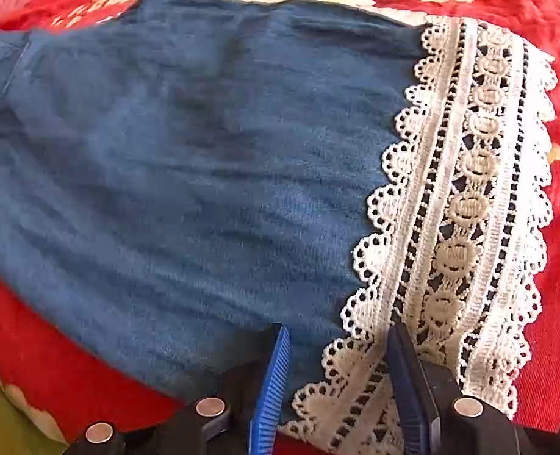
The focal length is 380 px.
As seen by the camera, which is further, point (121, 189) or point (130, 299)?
point (121, 189)

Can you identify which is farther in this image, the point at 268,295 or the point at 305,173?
the point at 305,173

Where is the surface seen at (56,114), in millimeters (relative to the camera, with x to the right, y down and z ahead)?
(-146, -72, 202)

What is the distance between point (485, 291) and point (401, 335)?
31mm

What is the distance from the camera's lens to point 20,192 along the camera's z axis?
17.3 centimetres

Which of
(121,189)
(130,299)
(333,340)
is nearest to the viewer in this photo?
(333,340)

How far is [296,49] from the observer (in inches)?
7.23

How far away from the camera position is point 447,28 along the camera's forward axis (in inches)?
6.49

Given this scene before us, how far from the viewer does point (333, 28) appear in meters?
0.187

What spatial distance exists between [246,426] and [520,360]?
0.081m

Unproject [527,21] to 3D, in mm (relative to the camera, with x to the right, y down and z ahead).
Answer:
(174, -158, 200)

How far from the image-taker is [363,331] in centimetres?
10.9

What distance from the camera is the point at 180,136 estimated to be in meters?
0.166

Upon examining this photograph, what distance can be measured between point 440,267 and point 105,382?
13.3cm

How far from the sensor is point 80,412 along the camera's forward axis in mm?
129

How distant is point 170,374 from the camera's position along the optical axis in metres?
0.116

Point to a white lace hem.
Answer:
(470, 208)

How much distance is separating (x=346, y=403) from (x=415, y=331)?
0.031m
